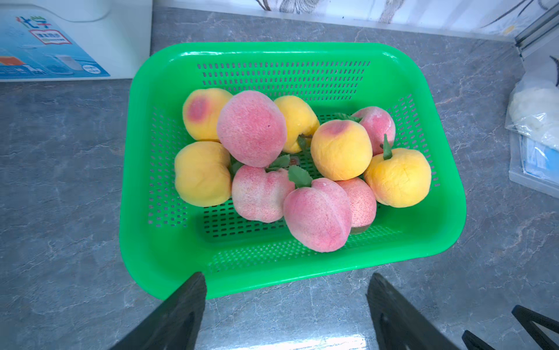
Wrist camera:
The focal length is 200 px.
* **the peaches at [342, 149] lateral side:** Right.
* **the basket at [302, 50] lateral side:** Right.
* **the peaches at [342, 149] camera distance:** 232 millimeters.
